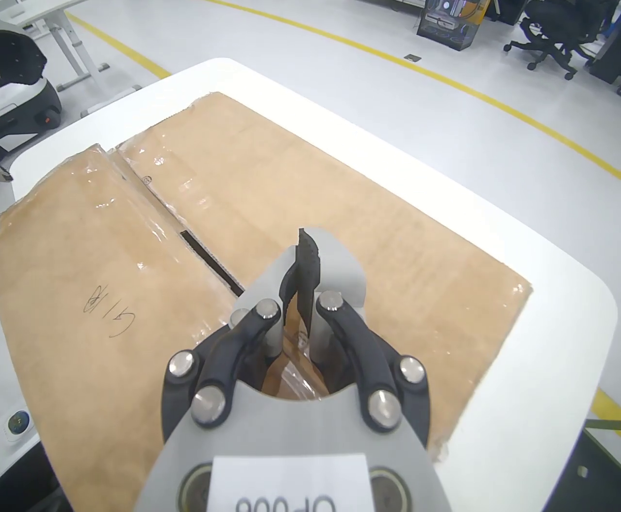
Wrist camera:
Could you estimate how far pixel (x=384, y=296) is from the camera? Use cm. I'd say 12.8 centimeters.
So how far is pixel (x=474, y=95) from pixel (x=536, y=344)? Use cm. The distance is about 202.4 centimeters.
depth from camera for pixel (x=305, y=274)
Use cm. That's 11.0 centimeters.
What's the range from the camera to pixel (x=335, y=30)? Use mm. About 2076 millimeters.
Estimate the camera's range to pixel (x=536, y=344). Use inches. Roughly 10.0 inches.
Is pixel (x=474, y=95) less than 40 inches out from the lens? no
